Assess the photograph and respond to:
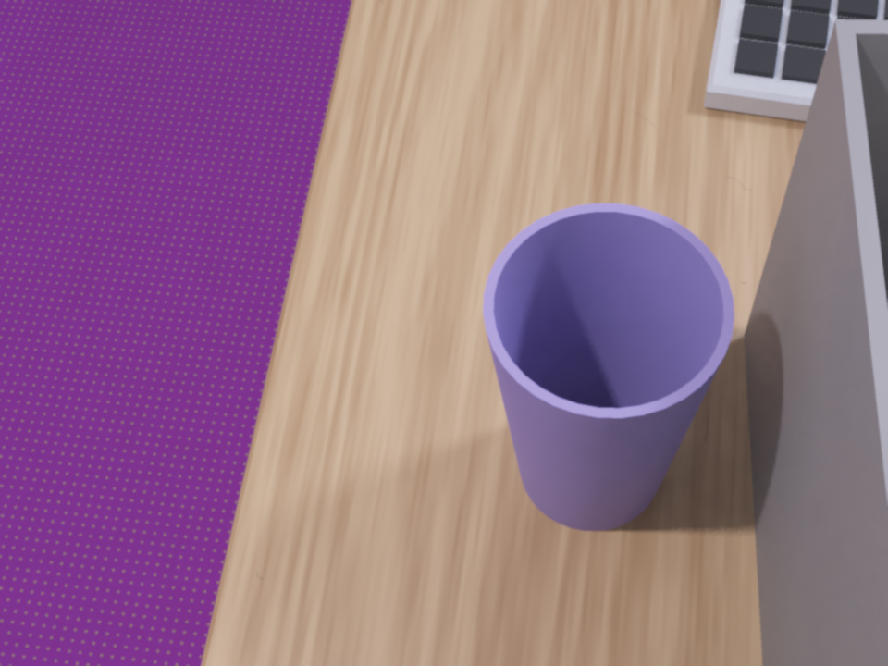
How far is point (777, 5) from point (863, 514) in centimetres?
31.2

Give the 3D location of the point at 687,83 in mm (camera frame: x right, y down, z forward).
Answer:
(102, -104, 575)

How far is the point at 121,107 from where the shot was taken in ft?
5.11

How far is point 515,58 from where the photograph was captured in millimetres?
586

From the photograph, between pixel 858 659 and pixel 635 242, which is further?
pixel 635 242

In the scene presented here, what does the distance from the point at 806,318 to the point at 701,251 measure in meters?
0.04

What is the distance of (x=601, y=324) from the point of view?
0.46 m

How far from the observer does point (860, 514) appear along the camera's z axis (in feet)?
1.06

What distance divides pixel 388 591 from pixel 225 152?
1.11 m

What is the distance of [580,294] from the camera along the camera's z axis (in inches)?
17.49

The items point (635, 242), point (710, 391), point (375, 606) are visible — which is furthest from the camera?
point (710, 391)

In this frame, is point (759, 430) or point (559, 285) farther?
point (759, 430)

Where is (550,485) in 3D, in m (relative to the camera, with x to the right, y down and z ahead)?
(0.035, 0.049, 0.447)

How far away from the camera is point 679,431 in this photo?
411mm

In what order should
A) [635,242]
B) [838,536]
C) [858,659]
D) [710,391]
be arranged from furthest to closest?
[710,391] > [635,242] > [838,536] > [858,659]

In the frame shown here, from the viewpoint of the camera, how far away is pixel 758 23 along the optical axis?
0.57 meters

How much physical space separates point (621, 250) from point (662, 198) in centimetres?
12.9

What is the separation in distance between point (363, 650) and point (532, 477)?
8.1 centimetres

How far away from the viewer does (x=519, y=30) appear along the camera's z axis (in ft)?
1.95

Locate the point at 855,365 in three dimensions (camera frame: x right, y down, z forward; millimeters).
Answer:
(99, 8, 333)

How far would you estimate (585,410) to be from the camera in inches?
14.93

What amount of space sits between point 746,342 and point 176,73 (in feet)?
3.90

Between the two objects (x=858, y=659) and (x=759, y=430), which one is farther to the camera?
(x=759, y=430)
